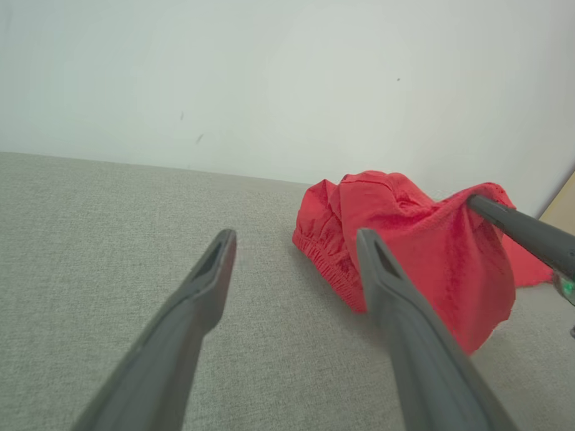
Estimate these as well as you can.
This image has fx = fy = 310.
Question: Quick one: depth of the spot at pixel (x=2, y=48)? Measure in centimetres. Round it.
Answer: 39

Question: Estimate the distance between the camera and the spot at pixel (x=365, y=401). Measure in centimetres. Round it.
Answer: 20

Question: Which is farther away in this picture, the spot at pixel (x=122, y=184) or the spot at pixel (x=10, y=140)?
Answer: spot at pixel (x=10, y=140)

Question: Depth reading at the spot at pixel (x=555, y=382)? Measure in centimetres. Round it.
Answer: 27

